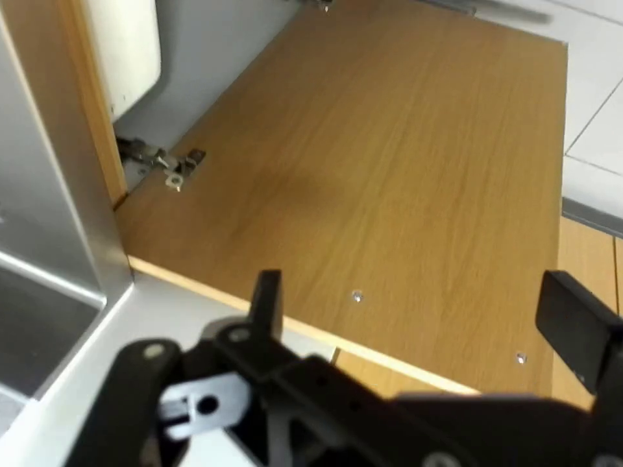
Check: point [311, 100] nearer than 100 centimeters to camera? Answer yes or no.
yes

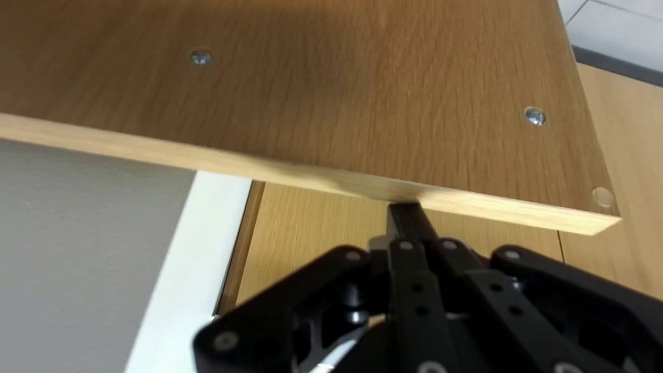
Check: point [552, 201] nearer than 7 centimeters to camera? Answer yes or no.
no

